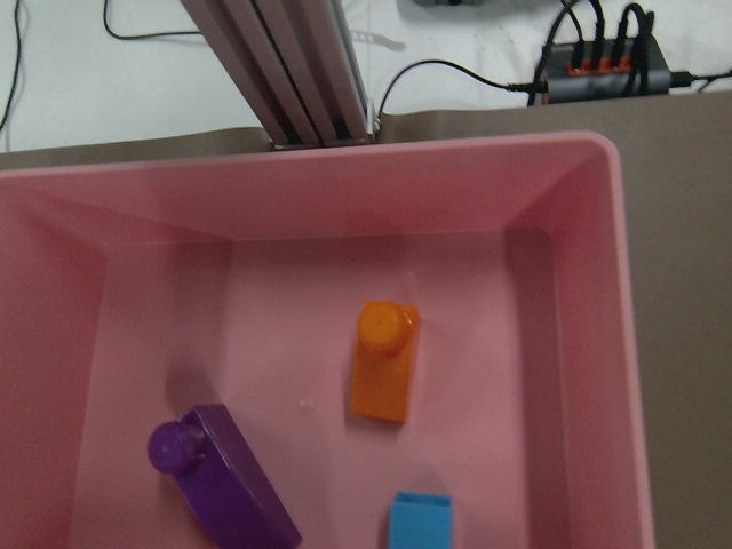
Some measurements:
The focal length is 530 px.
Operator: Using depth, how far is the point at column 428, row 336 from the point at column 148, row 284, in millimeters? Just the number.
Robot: 193
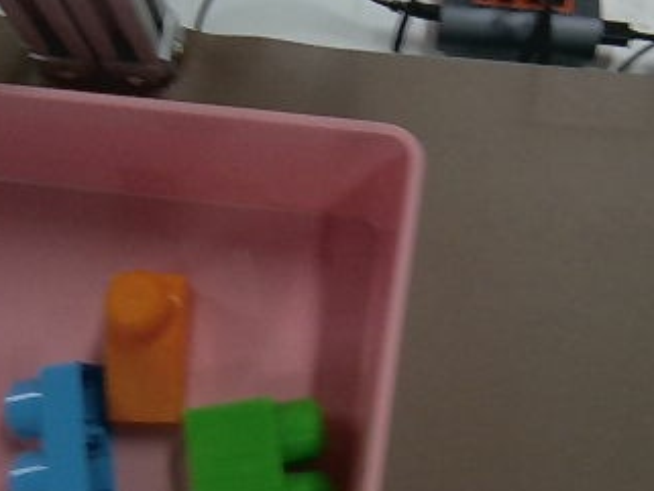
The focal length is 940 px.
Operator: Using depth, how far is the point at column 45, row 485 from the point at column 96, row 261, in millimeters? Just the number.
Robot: 107
